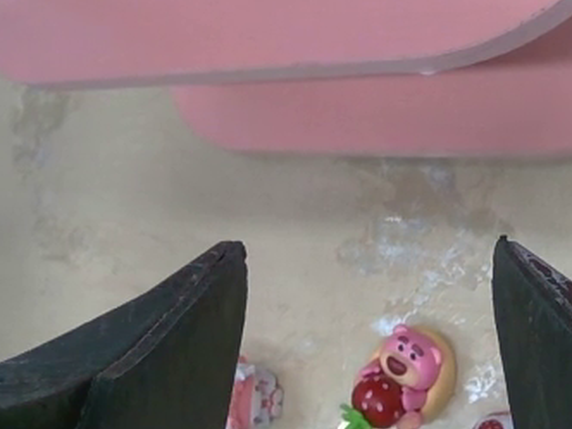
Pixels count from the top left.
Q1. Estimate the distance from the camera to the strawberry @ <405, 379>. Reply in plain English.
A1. Looks like 39.1 cm.

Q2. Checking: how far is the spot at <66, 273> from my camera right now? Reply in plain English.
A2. The depth is 63.2 cm.

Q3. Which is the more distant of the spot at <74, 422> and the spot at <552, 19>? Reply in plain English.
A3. The spot at <552, 19> is the more distant one.

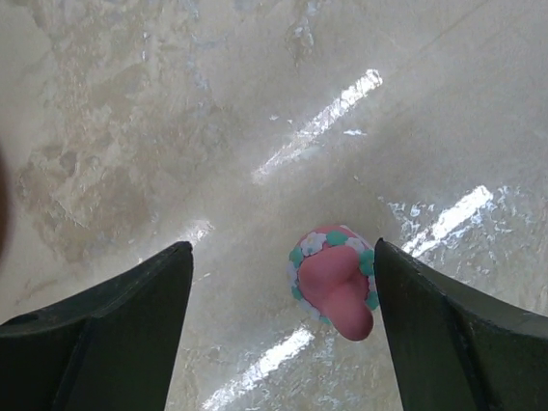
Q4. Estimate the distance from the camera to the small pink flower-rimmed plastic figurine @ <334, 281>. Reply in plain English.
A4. Looks like 14.5 cm.

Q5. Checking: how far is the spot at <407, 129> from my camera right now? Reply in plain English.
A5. The depth is 19.4 cm.

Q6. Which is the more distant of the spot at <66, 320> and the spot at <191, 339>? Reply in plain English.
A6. The spot at <191, 339> is the more distant one.

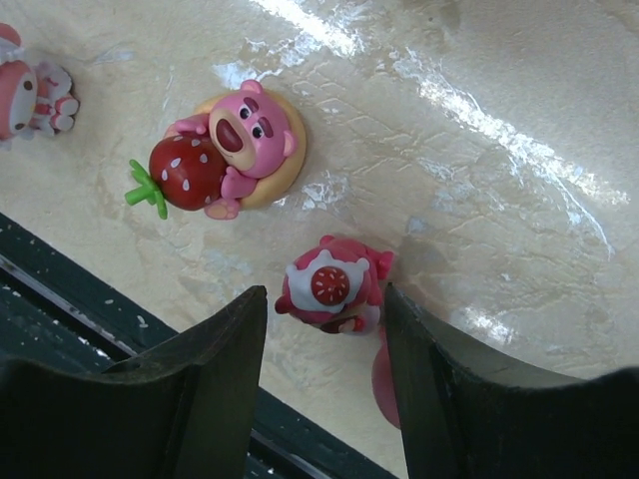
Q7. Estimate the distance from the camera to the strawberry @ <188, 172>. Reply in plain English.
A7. Looks like 14.8 cm.

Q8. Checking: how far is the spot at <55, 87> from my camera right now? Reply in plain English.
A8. The depth is 19.8 cm.

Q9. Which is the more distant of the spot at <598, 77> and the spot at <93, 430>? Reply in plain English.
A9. The spot at <598, 77> is the more distant one.

